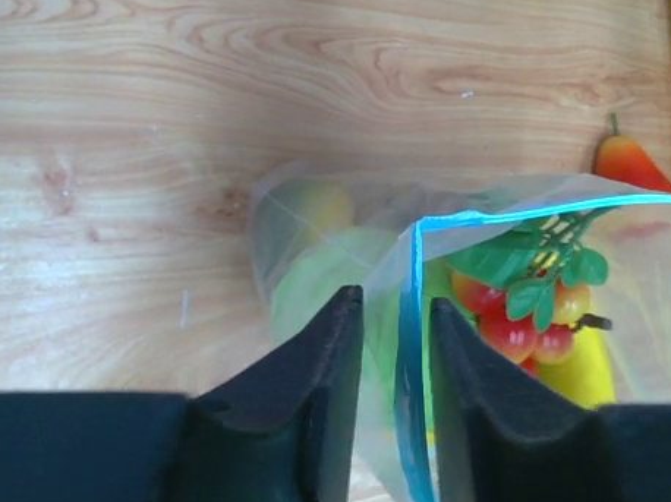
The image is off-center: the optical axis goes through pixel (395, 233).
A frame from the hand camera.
Q: Find the displacement vector from the gripper fingertips to the small red food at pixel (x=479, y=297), in centimetres, with components along the camera axes, x right, y down, z forward.
A: [3.5, 0.8, 8.6]
